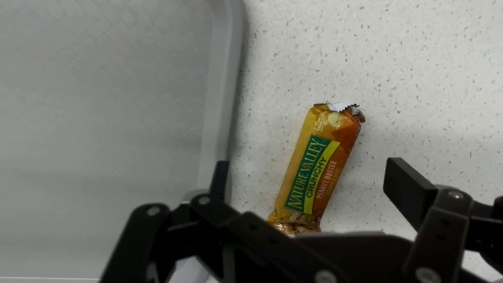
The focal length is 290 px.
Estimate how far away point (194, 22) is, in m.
0.207
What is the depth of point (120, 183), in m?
0.239
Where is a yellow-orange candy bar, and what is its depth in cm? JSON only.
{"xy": [331, 128], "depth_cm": 22.4}
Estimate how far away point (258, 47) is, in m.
0.221
